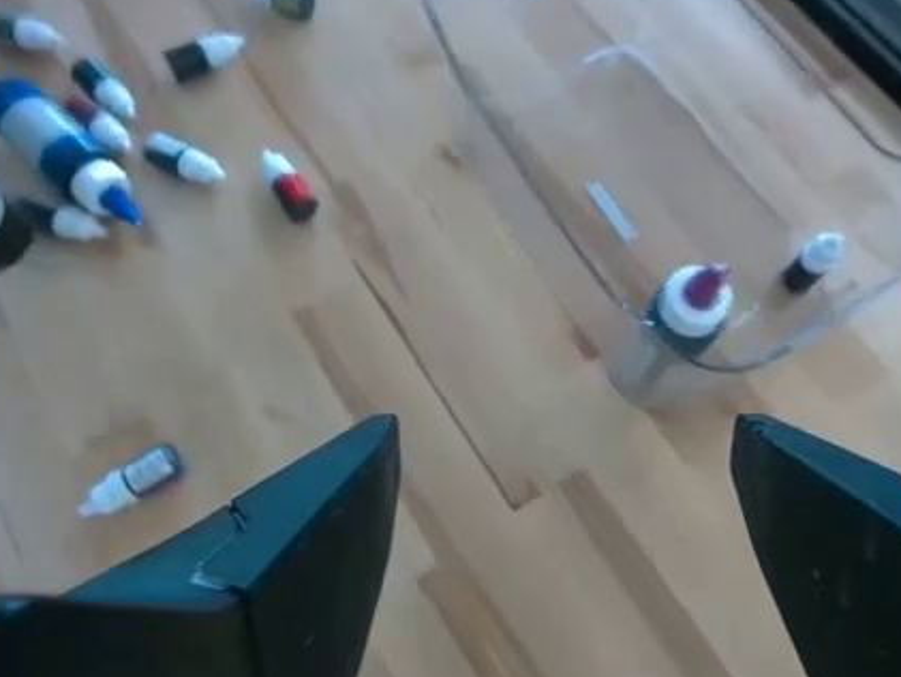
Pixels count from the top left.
Prompt: Find: distance between gripper tips and the small dark-capped bottle at pixel (814, 262).
[A] 19.5 cm
[B] 31.3 cm
Response: [B] 31.3 cm

Prompt: can u tell if the upright red-capped bottle at pixel (694, 303) is left or right of gripper
[A] right
[B] left
Response: [A] right

Prompt: By how much should the gripper move forward to bring its tips level with the upright red-capped bottle at pixel (694, 303)?
[A] 33.0 cm
[B] 17.7 cm
Response: [B] 17.7 cm

